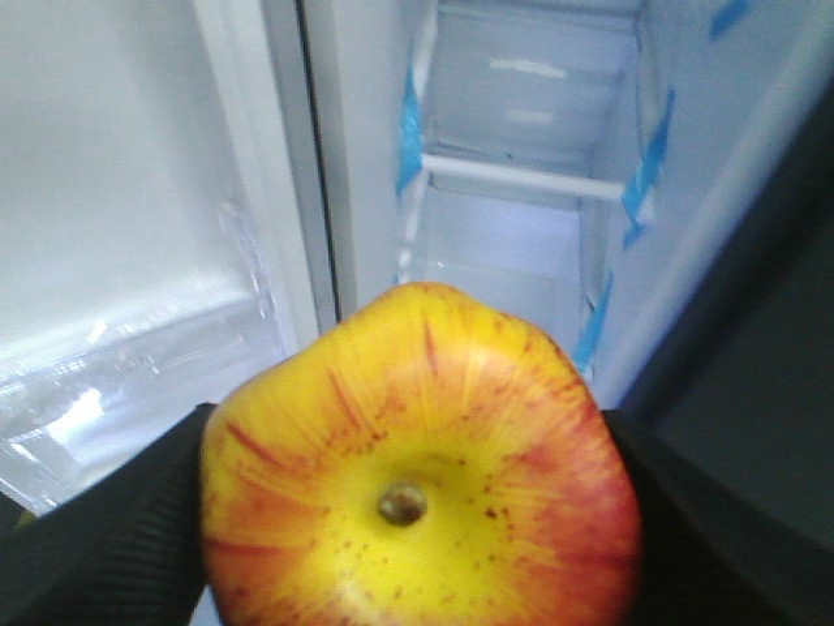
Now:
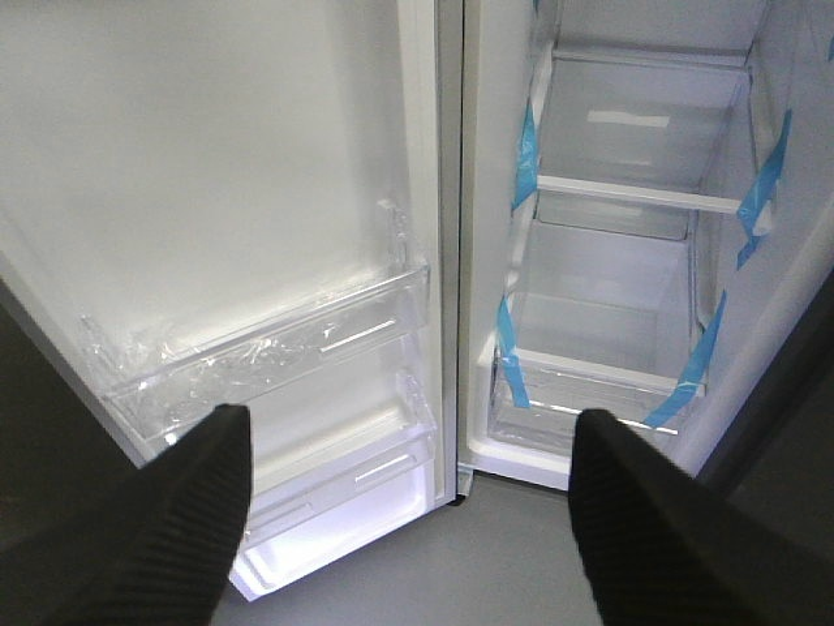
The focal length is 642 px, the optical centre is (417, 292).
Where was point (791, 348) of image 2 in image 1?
[669, 339]
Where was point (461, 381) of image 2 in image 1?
hidden
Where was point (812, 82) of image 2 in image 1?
[696, 63]
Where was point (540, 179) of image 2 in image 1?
[427, 161]
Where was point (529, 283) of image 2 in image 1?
[429, 250]
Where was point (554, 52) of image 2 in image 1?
[440, 8]
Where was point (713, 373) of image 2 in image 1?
[601, 353]
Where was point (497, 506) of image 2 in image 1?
hidden
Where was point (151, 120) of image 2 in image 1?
out of view
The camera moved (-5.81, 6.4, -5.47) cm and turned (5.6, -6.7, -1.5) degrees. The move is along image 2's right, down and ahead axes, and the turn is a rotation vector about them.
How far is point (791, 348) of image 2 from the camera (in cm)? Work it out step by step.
Same point in image 1: (669, 339)
Lens distortion: small
Without the rotation = (669, 339) rotated by (-5.6, 6.7, 1.5) degrees = (762, 415)
Parallax in y = 415 - 348 = 67 px
Pixels from centre = 415 - 292 = 123 px
Depth = (focal length · move down - pixels from centre · move ahead) / parallax = (642 · 6.4 - 123 · (-5.47)) / 67 = (4108.8 - (-672.81)) / 67 = 4781.61 / 67 = 71.4 cm
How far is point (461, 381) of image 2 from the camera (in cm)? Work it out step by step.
Same point in image 1: hidden, so can't triangulate
Estimated depth ≈ 90.6 cm
